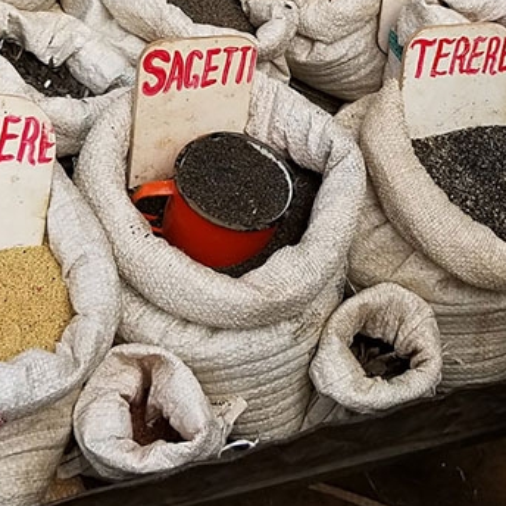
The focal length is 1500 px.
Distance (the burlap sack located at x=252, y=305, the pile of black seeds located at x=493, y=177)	0.41 m
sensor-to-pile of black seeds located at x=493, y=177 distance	1.88 m
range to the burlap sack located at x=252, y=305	1.63 m
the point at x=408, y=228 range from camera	1.78 m
